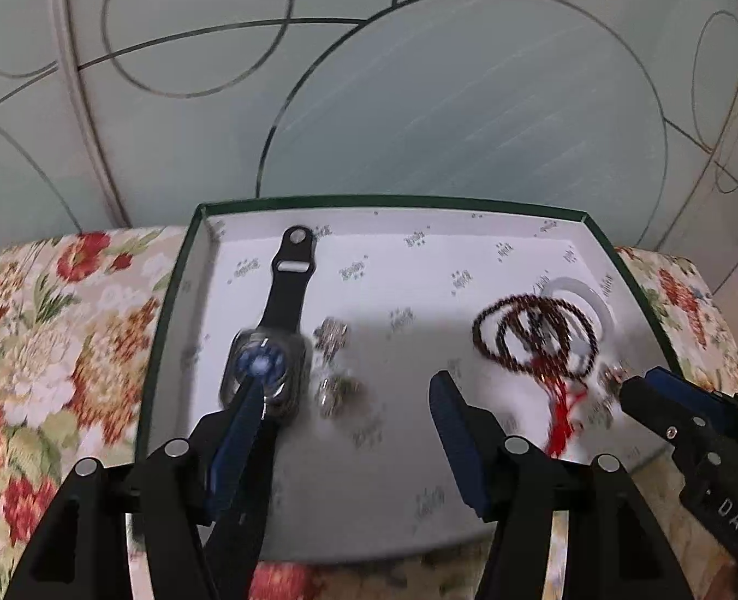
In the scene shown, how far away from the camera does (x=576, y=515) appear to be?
5.8 cm

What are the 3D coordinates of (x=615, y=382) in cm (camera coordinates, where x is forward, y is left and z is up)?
(18.6, -17.7, -5.9)

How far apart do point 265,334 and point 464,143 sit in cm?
22.1

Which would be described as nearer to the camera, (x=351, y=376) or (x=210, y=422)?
(x=210, y=422)

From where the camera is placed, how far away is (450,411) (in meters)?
0.097

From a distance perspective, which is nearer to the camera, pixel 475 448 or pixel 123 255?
pixel 475 448

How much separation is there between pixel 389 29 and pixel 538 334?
0.750 ft

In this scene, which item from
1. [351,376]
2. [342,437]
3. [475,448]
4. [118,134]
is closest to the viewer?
[475,448]

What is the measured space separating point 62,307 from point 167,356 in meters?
0.138

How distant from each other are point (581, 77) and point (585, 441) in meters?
0.284

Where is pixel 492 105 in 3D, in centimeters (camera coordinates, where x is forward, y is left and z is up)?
(22.5, -10.3, 15.7)

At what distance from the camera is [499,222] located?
10.01 inches

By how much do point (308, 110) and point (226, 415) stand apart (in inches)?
8.74

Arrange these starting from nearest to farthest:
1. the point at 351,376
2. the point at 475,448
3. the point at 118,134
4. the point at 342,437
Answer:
the point at 475,448
the point at 342,437
the point at 351,376
the point at 118,134

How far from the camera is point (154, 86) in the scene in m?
0.177

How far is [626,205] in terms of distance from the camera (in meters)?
0.310

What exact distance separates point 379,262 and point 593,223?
20.5cm

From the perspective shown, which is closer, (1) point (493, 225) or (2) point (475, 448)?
(2) point (475, 448)

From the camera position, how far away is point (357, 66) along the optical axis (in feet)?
0.648

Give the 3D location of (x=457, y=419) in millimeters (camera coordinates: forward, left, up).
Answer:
(91, -26, -35)

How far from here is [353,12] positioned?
0.163 meters

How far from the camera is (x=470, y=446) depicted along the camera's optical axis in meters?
0.079

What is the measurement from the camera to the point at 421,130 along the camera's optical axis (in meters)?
0.243
